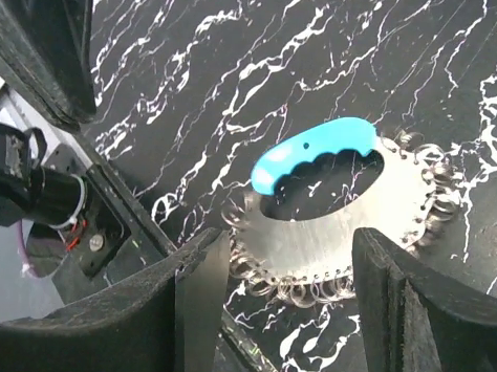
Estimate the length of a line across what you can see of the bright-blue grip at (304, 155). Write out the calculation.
Actual span ≈ 11.2 cm
Endpoints: (252, 177), (373, 127)
Span in pixels = √((373 - 252)² + (177 - 127)²) = 131 px
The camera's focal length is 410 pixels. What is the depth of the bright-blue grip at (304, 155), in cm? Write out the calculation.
Depth = focal length · actual span / span in pixels = 410 · 11.2 / 131 = 35.1 cm
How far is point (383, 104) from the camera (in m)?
0.354
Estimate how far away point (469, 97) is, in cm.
32.2
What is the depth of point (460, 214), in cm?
29.8
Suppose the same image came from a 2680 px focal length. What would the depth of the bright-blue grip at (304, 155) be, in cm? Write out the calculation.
Depth = focal length · actual span / span in pixels = 2680 · 11.2 / 131 = 229.1 cm
